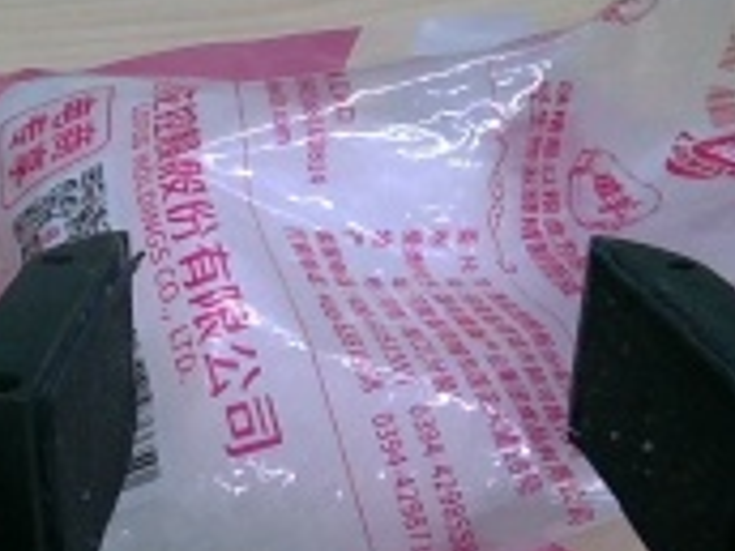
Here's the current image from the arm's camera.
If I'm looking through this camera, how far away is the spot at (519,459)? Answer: ~127 mm
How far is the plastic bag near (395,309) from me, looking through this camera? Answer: ~143 mm
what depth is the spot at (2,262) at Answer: ~157 mm
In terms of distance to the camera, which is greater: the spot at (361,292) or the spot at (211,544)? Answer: the spot at (361,292)
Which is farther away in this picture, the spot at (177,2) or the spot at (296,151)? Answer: the spot at (177,2)
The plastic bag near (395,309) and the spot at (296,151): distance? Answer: ~32 mm
